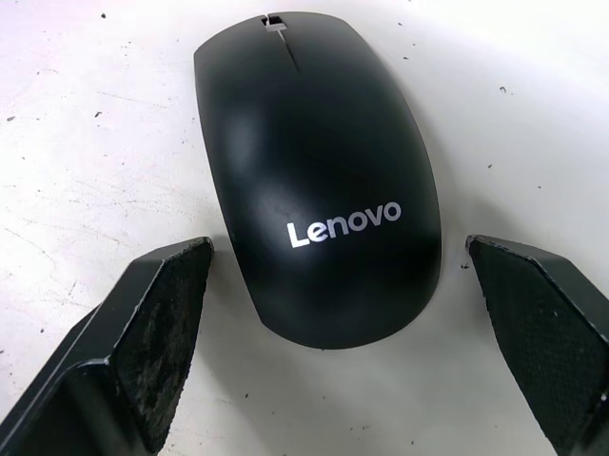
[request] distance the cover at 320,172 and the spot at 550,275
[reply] Somewhere around 5.2cm.
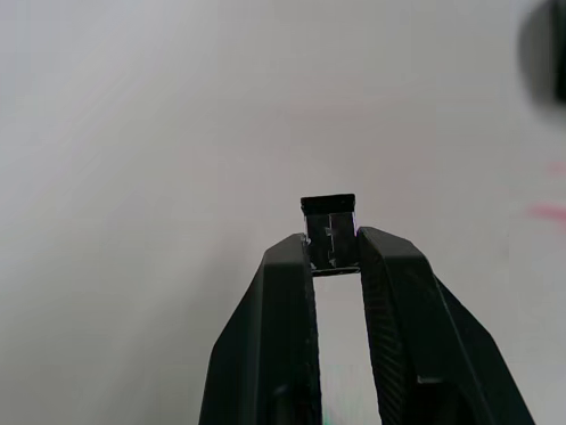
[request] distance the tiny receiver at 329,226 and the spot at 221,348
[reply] Somewhere around 4.5cm.
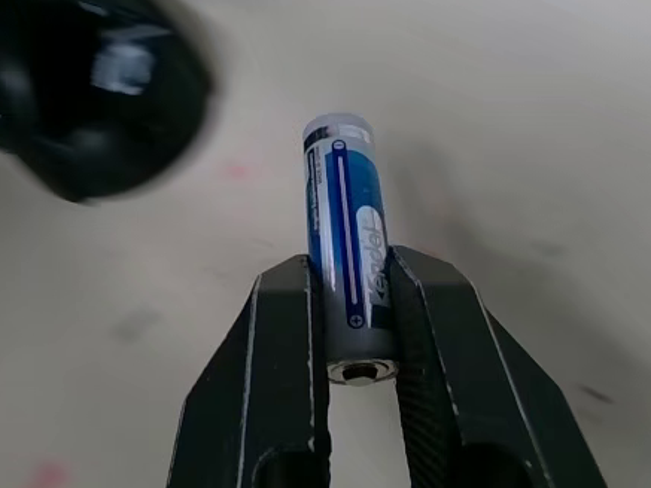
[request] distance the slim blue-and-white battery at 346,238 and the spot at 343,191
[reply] Somewhere around 1.1cm.
